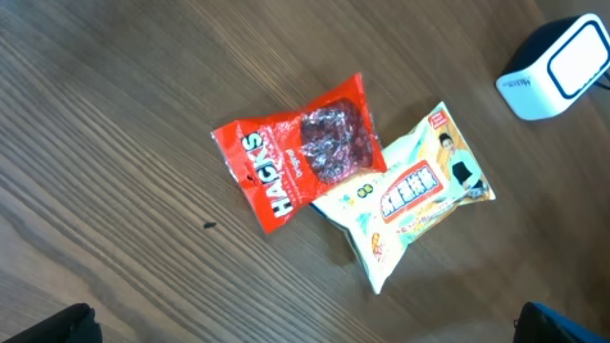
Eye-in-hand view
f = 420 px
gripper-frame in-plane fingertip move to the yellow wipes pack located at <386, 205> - 0.087 m to the right, 0.161 m down
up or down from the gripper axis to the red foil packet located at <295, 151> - down
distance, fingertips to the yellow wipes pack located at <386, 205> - 0.384 m
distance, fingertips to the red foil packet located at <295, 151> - 0.320 m
